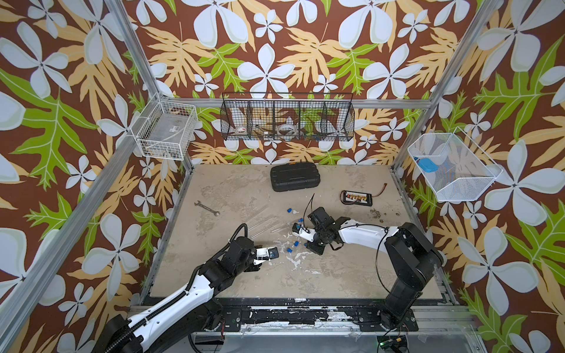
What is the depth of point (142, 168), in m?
0.858
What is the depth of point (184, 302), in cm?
50.1
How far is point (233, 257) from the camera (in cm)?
61.1
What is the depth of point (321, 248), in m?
0.836
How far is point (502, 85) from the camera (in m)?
0.658
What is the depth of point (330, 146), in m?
1.171
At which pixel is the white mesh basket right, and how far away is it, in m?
(457, 171), 0.826 m
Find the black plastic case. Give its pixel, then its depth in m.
(291, 176), 1.102 m
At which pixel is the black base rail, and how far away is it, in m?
(293, 315), 0.768 m
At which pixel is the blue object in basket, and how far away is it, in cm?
(428, 165), 87.2 cm
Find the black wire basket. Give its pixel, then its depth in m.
(260, 116), 1.018 m
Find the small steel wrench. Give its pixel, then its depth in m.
(198, 203), 1.076 m
